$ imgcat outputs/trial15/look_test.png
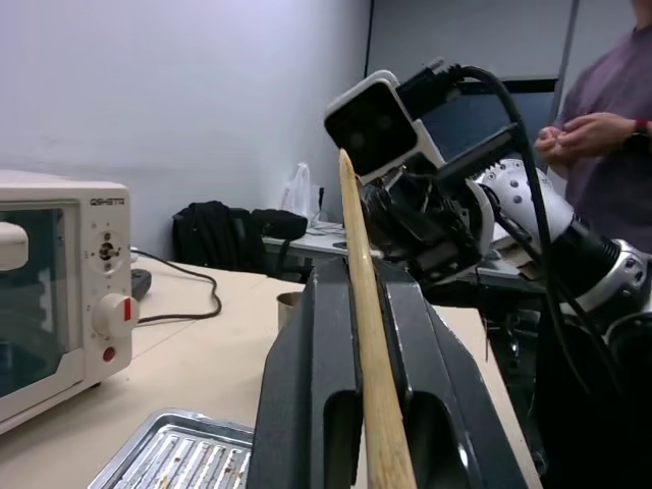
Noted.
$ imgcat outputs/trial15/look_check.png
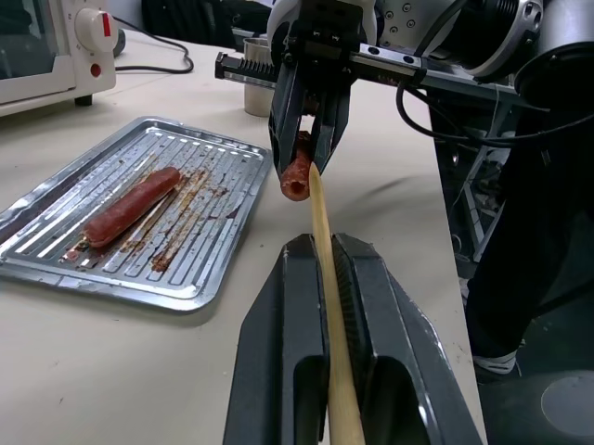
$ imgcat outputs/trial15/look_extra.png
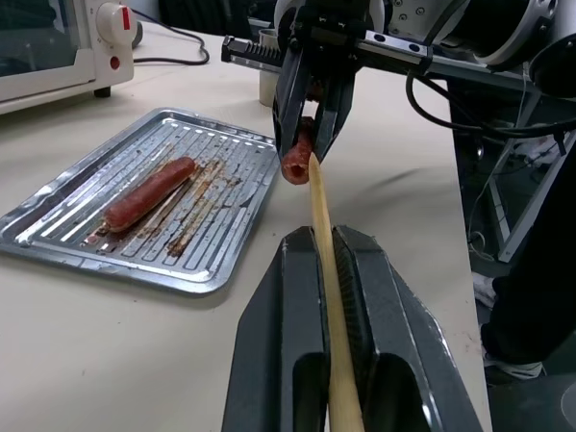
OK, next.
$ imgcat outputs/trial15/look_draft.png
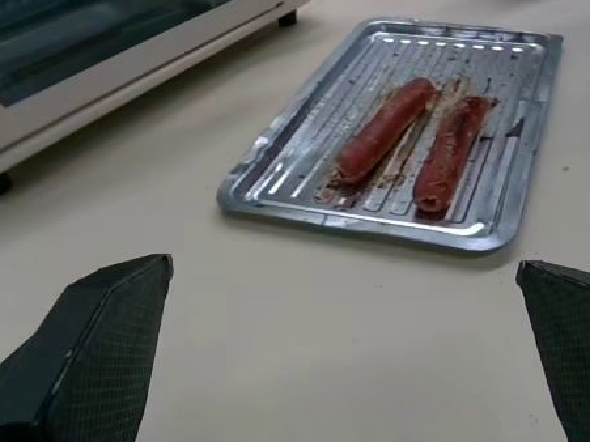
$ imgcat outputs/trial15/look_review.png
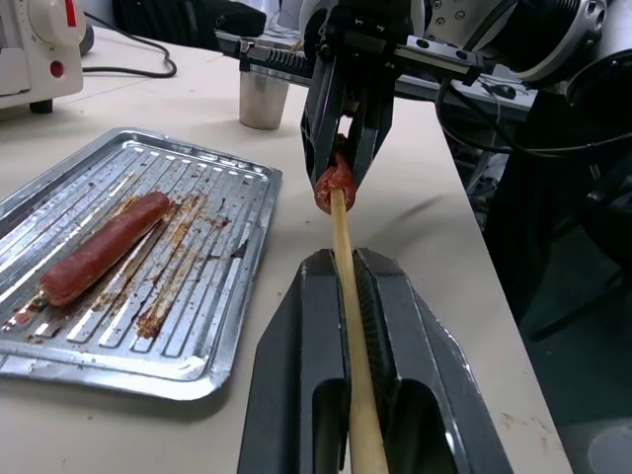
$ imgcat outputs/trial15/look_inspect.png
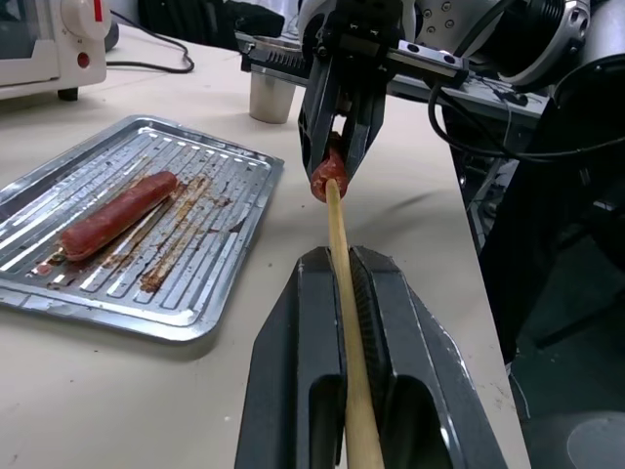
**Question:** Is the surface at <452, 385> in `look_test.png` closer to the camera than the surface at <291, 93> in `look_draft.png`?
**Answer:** yep

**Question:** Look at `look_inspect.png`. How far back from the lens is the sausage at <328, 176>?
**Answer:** roughly 17.1 centimetres

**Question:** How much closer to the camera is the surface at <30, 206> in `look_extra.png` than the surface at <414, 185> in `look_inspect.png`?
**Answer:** 14.1 centimetres

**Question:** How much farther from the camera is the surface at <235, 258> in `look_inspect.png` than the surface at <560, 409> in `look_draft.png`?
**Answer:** 12.8 centimetres

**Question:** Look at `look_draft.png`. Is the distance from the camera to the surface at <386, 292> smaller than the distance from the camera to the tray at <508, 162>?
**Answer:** yep

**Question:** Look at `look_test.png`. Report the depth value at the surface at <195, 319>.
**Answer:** roughly 57.7 centimetres

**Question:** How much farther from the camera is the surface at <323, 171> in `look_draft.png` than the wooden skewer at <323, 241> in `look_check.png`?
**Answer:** 16.4 centimetres

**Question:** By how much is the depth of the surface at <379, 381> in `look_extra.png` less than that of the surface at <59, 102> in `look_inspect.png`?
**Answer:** 30.8 centimetres

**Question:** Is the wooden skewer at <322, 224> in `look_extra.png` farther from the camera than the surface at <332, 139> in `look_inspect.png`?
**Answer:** nope

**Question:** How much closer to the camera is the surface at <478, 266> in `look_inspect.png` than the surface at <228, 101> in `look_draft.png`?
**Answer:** 8.4 centimetres

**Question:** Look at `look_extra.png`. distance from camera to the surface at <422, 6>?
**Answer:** roughly 25.5 centimetres

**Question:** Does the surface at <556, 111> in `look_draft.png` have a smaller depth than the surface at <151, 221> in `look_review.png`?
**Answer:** nope

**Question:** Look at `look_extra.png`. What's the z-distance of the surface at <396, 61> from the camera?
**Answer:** roughly 20.1 centimetres

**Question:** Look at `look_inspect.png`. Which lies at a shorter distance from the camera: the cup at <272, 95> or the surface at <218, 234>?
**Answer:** the surface at <218, 234>

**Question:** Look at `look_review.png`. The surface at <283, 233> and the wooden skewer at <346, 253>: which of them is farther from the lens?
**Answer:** the surface at <283, 233>

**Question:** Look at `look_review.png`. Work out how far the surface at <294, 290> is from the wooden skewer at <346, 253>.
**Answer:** roughly 3.0 centimetres

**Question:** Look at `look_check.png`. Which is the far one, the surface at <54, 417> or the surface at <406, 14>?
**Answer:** the surface at <406, 14>

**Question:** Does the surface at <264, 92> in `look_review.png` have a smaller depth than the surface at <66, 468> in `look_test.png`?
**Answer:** nope

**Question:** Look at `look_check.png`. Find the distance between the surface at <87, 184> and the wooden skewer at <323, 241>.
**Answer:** roughly 23.4 centimetres

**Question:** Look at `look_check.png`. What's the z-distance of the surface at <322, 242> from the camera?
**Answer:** roughly 9.8 centimetres

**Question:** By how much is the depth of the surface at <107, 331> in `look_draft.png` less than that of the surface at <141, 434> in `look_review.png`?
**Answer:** 6.1 centimetres

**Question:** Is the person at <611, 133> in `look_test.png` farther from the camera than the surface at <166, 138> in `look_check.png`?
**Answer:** yep

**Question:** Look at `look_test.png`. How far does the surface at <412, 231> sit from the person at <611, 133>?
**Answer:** roughly 88.5 centimetres

